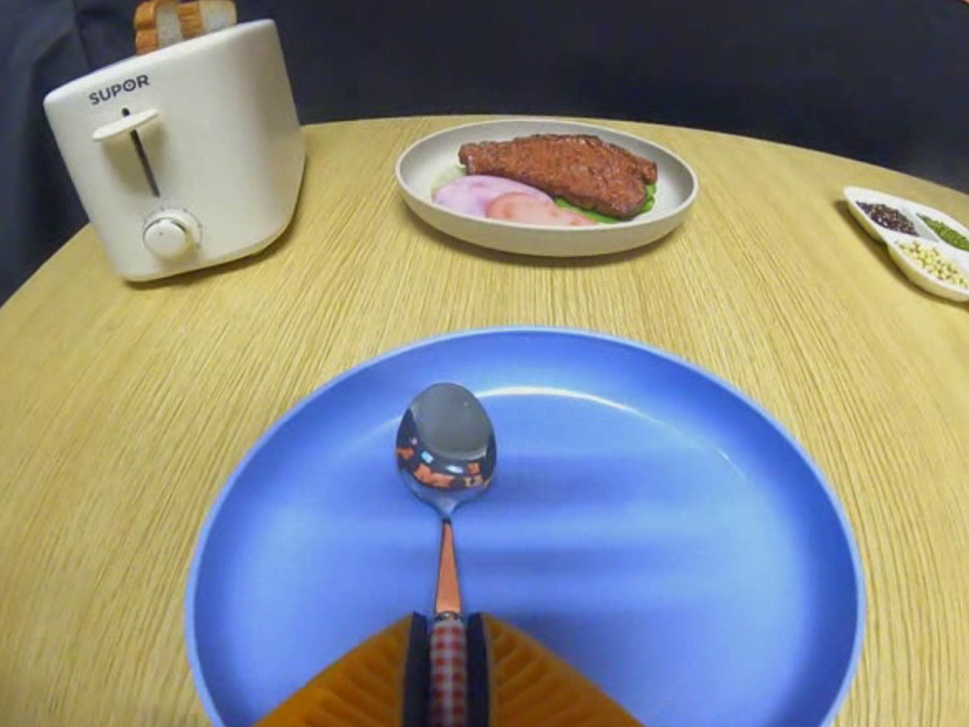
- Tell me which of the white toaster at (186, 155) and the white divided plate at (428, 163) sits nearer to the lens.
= white toaster
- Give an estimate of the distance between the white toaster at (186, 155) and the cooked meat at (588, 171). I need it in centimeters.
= 24.4
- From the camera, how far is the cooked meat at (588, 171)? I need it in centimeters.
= 31.6
